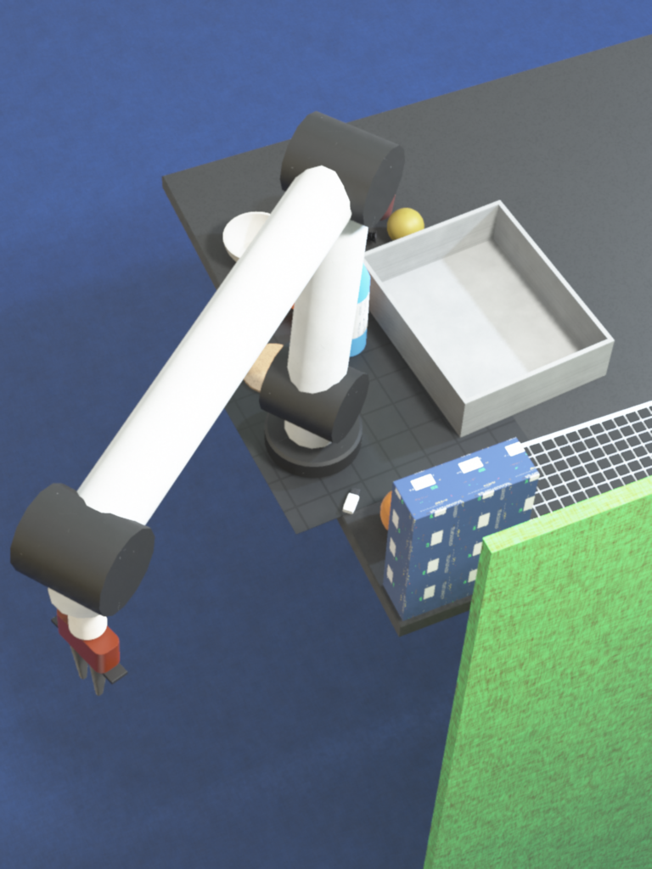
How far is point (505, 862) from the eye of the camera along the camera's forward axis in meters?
2.51

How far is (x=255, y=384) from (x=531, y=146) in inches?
26.09

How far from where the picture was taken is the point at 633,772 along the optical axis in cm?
243.7

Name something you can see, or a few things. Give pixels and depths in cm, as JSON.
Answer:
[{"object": "ball", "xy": [404, 223], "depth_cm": 252.6}, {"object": "box", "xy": [452, 524], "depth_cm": 203.0}]

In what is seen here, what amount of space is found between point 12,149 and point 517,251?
1833 mm

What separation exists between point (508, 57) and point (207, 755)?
6.686ft

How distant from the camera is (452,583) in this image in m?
2.15

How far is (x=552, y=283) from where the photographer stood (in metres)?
2.46

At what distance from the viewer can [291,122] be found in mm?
4051

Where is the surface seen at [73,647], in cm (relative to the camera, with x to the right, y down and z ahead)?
(-28.6, 24.1, 189.1)

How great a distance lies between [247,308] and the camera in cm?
185.5

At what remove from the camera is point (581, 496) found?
2.28 m

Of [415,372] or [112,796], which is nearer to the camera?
[415,372]

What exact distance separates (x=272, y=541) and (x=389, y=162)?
58.93 inches

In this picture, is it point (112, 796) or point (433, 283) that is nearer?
point (433, 283)

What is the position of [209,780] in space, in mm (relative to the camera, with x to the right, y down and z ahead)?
(-212, 629, 3030)

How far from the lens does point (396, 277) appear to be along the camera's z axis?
2524 millimetres

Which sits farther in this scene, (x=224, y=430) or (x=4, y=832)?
(x=224, y=430)
